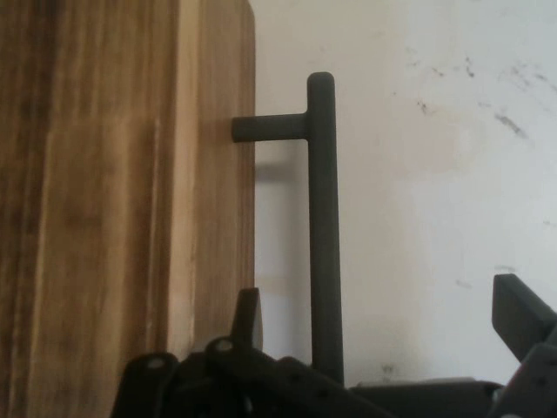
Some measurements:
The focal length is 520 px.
How far does the handle bar at (324, 225) lie from the point of view of this shot in cm? Depth: 26.5 cm.
What's the straight distance from pixel (122, 108) over to the handle bar at (324, 225) in cm? Somewhere around 11.1 cm.
Along the viewing direction, how far away is pixel (138, 348) in cm? I'd say 20.0 cm.
pixel (350, 307) or pixel (122, 108) nearer to camera Going with pixel (122, 108).
Could you check if pixel (89, 172) is closer to the camera than 9 cm? (Y/N) N
How far away from the viewer does pixel (230, 153) sit in cm? Somewhere near 28.1 cm.
Please compute the straight-line distance between pixel (282, 102) and pixel (138, 348). Measure in cm. ~20.4 cm
Need depth of pixel (282, 102) from the camera. Measure in cm. Estimated at 35.3 cm.
